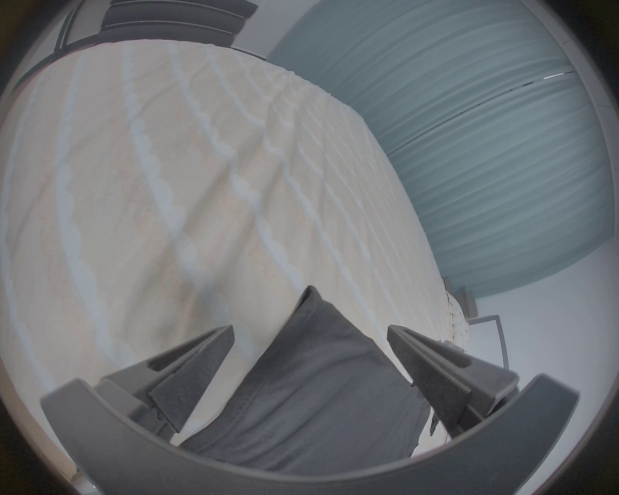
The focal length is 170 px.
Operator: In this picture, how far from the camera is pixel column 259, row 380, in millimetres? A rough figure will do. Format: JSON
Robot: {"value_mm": 112}
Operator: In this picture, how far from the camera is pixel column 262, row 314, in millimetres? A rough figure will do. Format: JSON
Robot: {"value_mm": 138}
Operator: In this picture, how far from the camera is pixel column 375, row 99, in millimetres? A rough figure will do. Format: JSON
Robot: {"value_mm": 992}
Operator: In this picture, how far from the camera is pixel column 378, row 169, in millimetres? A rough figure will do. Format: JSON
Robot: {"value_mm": 620}
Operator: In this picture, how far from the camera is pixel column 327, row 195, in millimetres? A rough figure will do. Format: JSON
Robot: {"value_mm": 266}
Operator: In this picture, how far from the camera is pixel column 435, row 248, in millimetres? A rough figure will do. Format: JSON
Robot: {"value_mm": 1347}
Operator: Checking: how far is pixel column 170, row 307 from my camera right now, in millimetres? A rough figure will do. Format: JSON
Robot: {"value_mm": 90}
